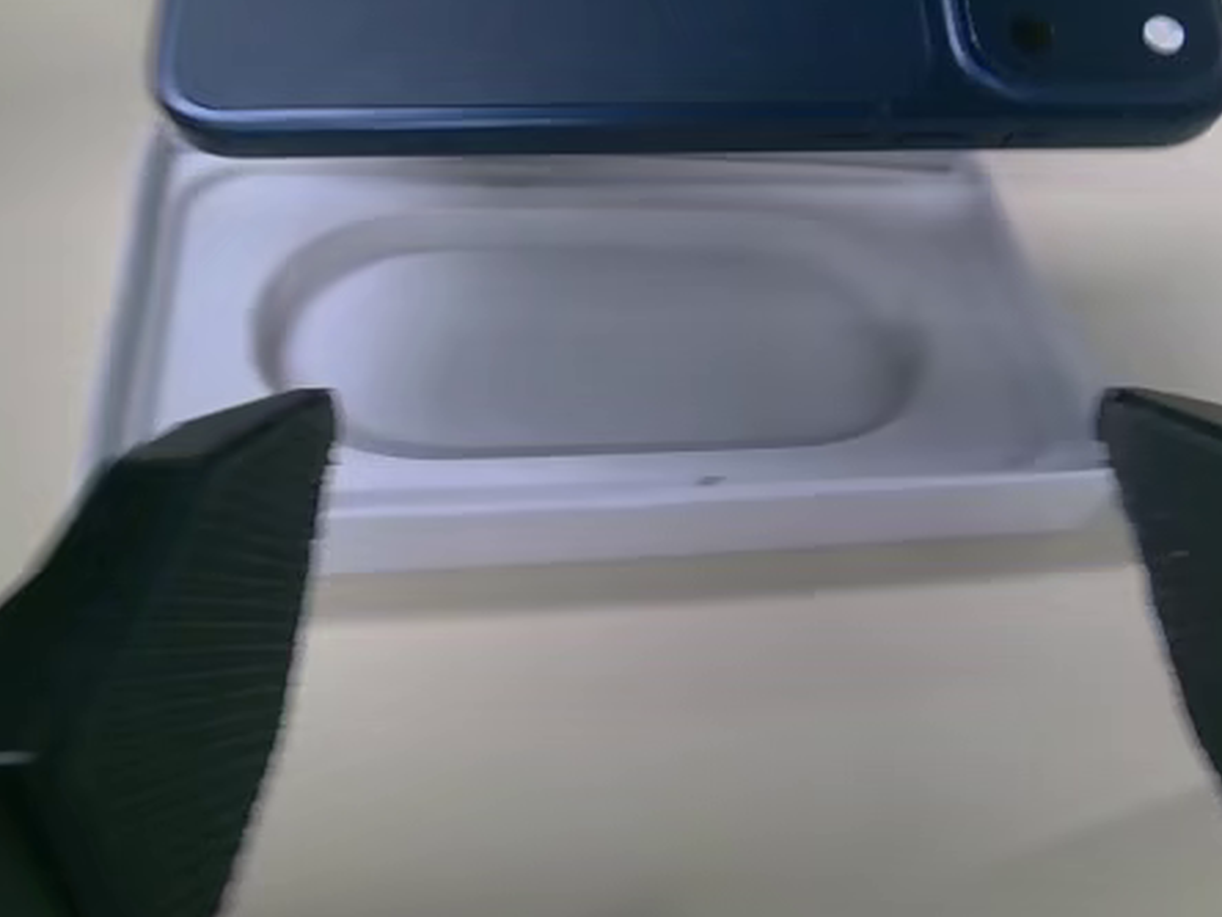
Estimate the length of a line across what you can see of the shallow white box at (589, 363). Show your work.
Real span ~ 18.8 cm
Edge pixels: (110, 352), (1087, 375)
Apparent span = sqrt((1087 - 110)**2 + (375 - 352)**2) = 977 px
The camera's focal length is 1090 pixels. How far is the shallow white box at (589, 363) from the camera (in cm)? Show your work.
Distance = focal length * real span / apparent span = 1090 * 18.8 / 977 = 21.0 cm
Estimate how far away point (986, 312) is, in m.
0.226
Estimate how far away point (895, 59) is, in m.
0.156
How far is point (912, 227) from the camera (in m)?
0.240
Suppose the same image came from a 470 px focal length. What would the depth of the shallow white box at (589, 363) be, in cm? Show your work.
Distance = focal length * real span / apparent span = 470 * 18.8 / 977 = 9.0 cm
